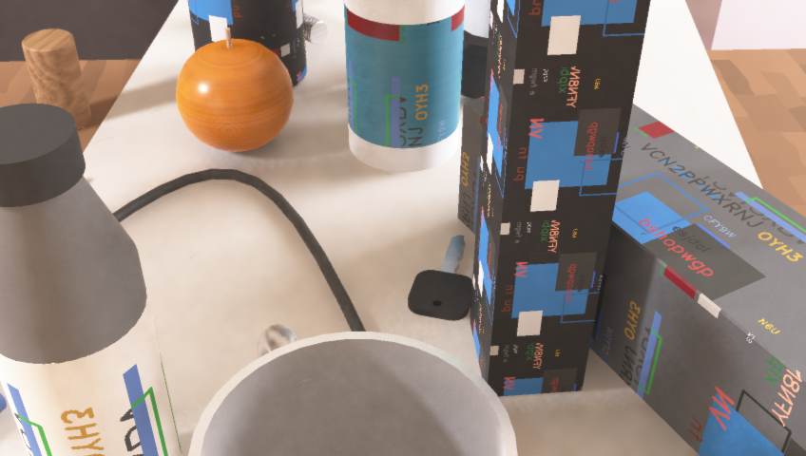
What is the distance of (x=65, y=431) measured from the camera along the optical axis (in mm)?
276

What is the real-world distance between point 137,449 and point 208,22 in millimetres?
297

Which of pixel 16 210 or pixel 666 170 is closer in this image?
pixel 16 210

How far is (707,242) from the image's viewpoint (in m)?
0.340

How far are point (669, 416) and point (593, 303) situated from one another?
0.056 meters

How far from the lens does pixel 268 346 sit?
0.284 meters

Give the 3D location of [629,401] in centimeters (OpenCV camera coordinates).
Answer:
(9.0, 6.9, 36.7)

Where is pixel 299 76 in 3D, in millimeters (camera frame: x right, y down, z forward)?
(-62, -91, 560)

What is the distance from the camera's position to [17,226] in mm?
241

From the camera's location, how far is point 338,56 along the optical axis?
0.600 meters

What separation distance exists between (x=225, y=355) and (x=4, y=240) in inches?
6.11

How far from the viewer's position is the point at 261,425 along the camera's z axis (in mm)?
270

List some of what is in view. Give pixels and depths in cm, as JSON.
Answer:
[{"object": "cylinder", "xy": [57, 72], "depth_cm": 50.5}]

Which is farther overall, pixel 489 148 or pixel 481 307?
pixel 481 307

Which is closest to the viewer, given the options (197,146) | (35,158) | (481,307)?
(35,158)

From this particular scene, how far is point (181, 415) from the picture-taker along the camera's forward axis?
0.361 m

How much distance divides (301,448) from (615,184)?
0.437ft

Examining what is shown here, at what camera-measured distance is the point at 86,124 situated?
0.533 meters
